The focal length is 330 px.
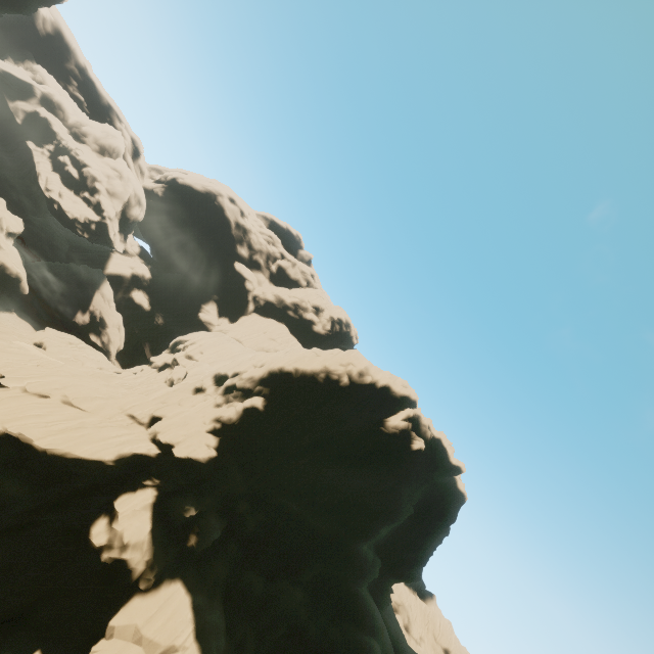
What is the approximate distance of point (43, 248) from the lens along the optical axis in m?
70.9

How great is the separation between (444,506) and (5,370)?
47085mm

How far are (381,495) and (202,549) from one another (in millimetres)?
15993

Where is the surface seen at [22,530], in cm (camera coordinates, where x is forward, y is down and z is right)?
(2047, 1276, -1903)

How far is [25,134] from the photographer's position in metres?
62.3

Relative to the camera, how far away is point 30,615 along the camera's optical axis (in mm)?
19938

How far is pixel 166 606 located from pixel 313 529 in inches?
580

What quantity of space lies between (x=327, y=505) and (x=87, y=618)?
1877cm

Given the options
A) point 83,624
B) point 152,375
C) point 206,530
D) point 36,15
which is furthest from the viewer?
point 36,15

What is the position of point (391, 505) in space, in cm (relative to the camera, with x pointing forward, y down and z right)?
(3216, 1754, 638)

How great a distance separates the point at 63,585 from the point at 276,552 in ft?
53.1

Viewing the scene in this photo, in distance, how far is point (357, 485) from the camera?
3092cm

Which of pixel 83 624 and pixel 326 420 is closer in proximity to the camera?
pixel 83 624

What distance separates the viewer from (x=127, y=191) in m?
71.6

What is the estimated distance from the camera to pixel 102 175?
2694 inches

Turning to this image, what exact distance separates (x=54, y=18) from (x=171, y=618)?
4743 inches

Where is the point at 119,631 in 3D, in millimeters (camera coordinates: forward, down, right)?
(19766, 18376, -12570)

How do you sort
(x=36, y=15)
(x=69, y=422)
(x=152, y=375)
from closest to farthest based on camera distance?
(x=69, y=422), (x=152, y=375), (x=36, y=15)

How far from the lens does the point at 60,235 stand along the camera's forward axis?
7512 cm

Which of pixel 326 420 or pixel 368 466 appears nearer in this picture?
pixel 368 466

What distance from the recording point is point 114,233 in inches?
2633

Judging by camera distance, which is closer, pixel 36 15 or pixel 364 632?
pixel 364 632

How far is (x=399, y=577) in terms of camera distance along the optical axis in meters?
40.0
